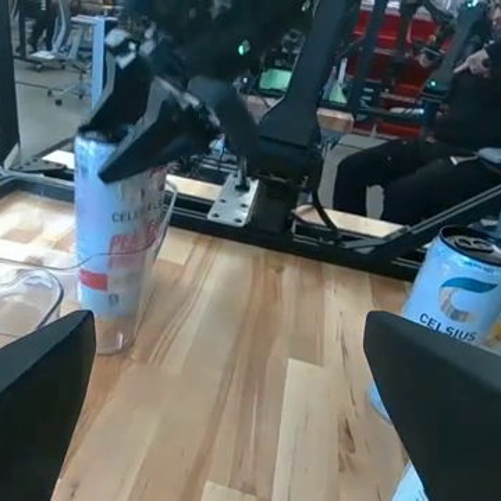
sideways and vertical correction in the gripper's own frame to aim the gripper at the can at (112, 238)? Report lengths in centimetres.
7.3 centimetres to the left and 4.8 centimetres down
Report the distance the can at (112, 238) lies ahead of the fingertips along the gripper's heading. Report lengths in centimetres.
22.2 centimetres
